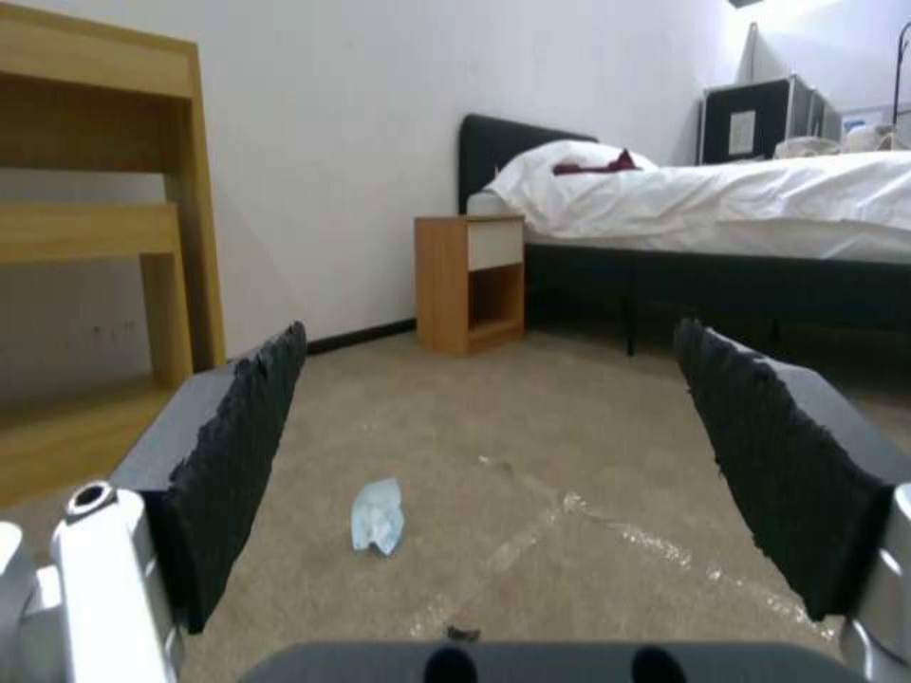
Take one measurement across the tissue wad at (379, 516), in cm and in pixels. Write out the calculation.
Real size ≈ 10.3 cm
Edge pixels: (350, 516), (403, 516)
Size in the image = 403 - 350 = 53 px
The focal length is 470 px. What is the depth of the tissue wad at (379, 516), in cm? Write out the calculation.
Depth = focal length × real size / size in the image = 470 × 10.3 / 53 = 91.3 cm
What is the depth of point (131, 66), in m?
1.074
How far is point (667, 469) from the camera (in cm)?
111.9
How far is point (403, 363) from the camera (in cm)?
190.9
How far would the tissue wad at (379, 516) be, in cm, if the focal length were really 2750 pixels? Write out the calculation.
Depth = focal length × real size / size in the image = 2750 × 10.3 / 53 = 534.4 cm
